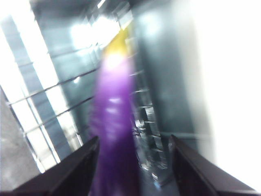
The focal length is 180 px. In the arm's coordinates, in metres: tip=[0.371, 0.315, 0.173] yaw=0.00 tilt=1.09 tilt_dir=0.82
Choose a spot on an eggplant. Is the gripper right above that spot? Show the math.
Eggplant: pixel (114, 135)
Spot straight below the gripper: (102, 143)
Error right in the picture ≈ 0.006 m
Error up in the picture ≈ 0.006 m
Picture right, in the arm's axes = (cos(yaw), sin(yaw)) = (cos(0.00), sin(0.00)) = (1.000, 0.000)
Picture up, in the arm's axes = (-sin(yaw), cos(yaw)) = (0.000, 1.000)
Move = error right × picture right + error up × picture up = 0.006 × (1.000, 0.000) + 0.006 × (0.000, 1.000) = (0.006, 0.006) m
New position = tip + move = (0.371, 0.315) + (0.006, 0.006) = (0.377, 0.321) m
Length of the move = √(0.006² + 0.006²) = 0.008 m
Lined up (within 0.02 m)? 0.008 < 0.02, so yes
